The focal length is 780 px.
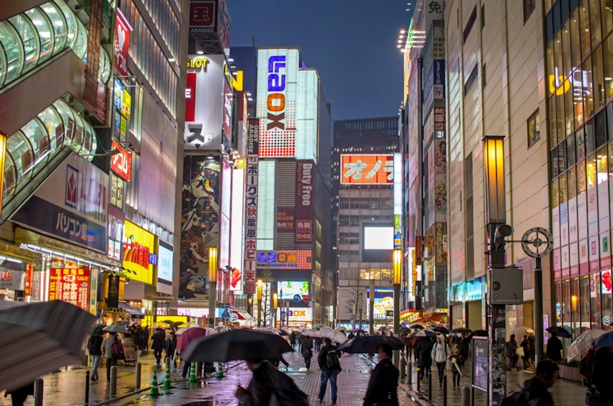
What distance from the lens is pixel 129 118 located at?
1898 inches

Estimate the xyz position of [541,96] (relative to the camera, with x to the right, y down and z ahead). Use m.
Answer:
(11.44, -5.18, 37.64)

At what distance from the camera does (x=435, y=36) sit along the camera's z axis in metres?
78.5

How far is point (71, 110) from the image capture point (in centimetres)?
3467

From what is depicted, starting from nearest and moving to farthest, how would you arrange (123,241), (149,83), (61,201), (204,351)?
(204,351)
(61,201)
(123,241)
(149,83)

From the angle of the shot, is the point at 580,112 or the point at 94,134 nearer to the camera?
the point at 580,112

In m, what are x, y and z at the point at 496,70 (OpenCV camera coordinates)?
(12.13, -8.46, 49.41)

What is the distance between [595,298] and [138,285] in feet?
117

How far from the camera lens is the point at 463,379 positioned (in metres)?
31.2

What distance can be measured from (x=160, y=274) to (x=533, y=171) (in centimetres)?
3259

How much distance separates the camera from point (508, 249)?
148 ft

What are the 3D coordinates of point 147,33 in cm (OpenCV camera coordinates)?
(-1154, -1231, 5685)

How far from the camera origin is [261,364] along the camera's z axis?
7.37 metres

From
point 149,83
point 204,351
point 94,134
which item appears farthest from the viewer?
point 149,83

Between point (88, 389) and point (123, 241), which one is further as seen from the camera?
point (123, 241)

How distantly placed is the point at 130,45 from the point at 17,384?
4913cm

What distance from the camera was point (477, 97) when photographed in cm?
5540

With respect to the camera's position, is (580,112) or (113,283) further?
(113,283)

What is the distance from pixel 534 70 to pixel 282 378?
3530cm

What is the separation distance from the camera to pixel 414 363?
48102 mm

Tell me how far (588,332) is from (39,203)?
19825 millimetres

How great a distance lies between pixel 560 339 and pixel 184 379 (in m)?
16.8

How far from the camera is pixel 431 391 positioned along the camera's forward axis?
22.7 meters
